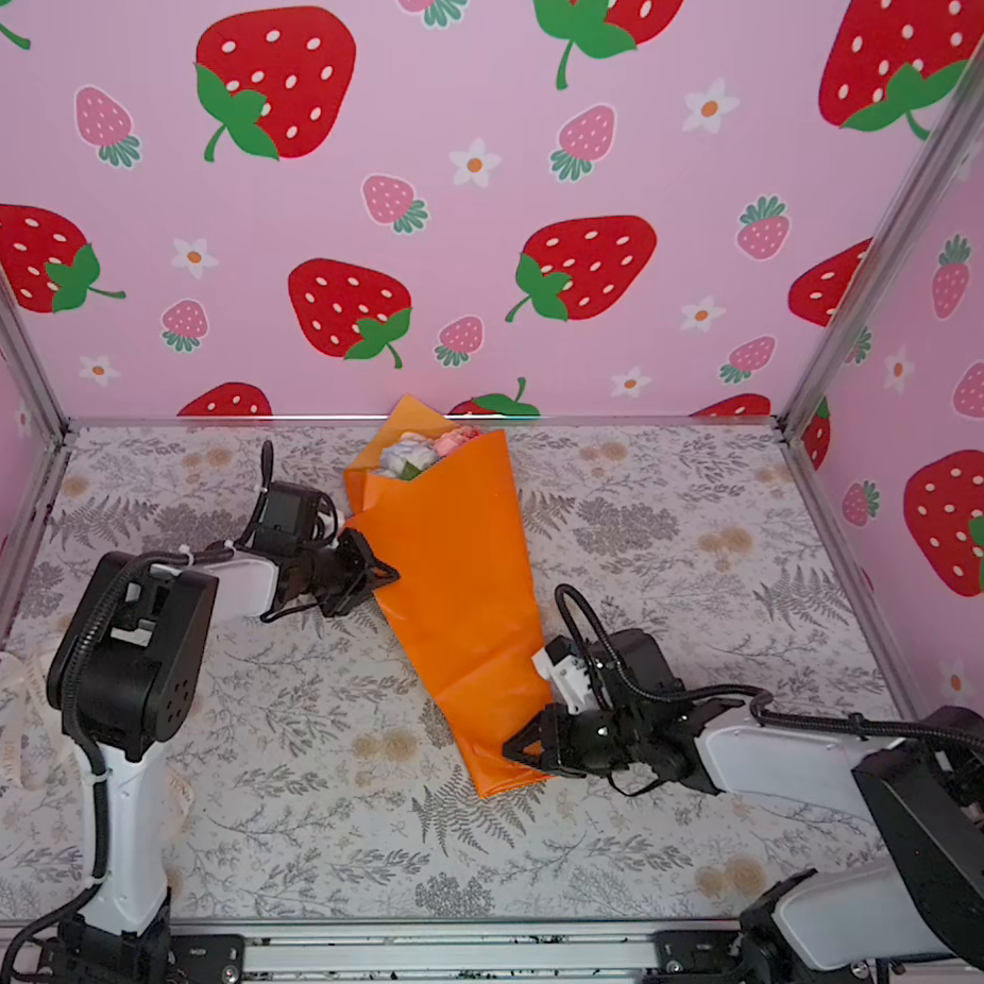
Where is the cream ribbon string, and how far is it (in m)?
(21, 760), 0.863 m
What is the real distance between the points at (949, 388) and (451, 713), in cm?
71.1
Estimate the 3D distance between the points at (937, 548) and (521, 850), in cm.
63.2
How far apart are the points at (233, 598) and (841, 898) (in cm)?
53.3
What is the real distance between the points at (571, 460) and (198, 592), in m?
0.759
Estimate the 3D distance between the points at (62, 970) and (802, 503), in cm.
110.7
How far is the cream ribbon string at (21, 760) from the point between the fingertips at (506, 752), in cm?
54.3
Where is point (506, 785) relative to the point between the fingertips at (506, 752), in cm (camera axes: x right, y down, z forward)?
-0.2, 3.2, -1.4
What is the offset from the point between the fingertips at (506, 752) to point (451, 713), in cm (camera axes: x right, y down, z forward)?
-6.1, -3.8, 2.6
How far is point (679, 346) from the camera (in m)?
1.179
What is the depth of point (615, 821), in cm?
85.2
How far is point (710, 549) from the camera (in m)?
1.087
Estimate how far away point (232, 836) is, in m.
0.842
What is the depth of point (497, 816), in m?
0.855
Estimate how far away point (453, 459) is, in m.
1.105
